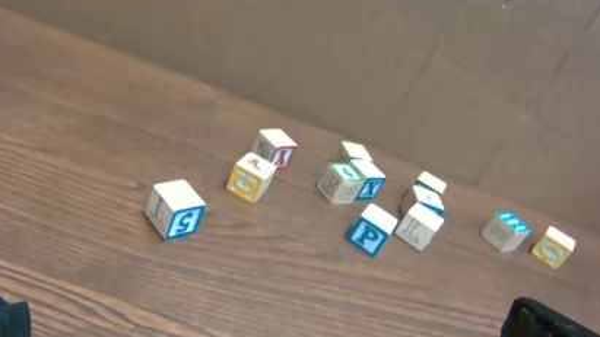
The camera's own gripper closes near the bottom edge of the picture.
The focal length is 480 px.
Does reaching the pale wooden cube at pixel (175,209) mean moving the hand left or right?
Left.
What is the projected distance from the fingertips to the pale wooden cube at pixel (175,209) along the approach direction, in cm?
21.8 centimeters.
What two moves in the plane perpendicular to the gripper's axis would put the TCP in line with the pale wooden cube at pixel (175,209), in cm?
Left by 5.0 centimeters and down by 11.1 centimeters.
